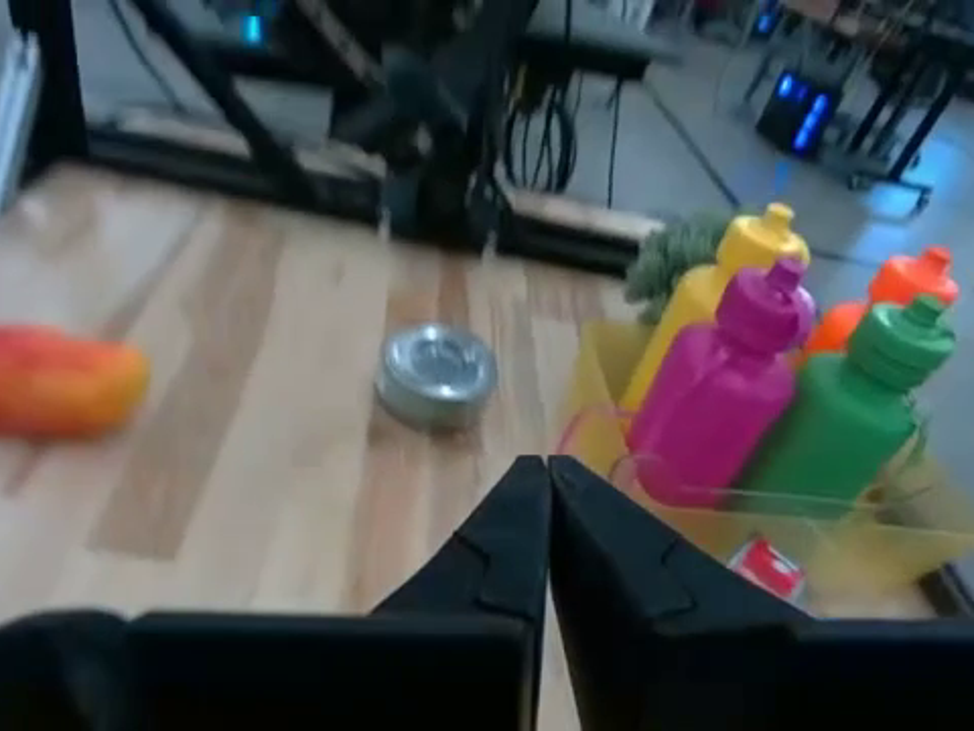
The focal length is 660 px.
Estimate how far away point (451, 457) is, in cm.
45.3
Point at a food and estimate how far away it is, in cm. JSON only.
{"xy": [29, 380], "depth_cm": 36.2}
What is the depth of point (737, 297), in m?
0.351
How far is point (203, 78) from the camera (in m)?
0.572
